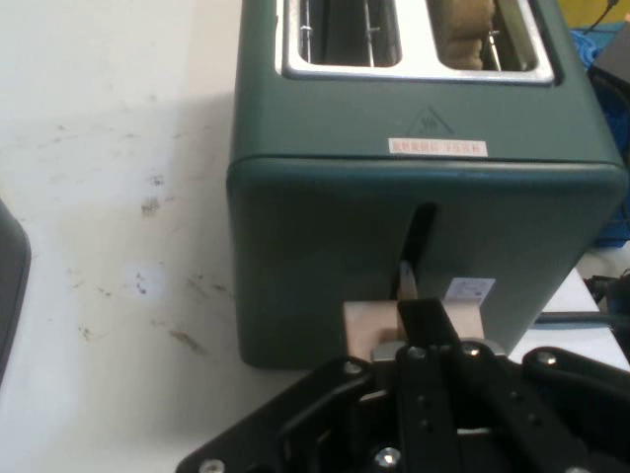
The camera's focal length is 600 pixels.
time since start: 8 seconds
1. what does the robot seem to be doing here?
working the lever to toast bread
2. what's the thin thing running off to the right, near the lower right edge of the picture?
a dark cable
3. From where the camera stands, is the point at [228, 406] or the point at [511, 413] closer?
point at [511, 413]
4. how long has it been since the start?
it's been 8 seconds since the start.
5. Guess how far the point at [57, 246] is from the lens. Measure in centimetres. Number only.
34.4
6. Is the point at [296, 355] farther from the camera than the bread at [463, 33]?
yep
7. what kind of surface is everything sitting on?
a white, stained tabletop
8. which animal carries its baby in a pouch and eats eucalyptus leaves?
a koala
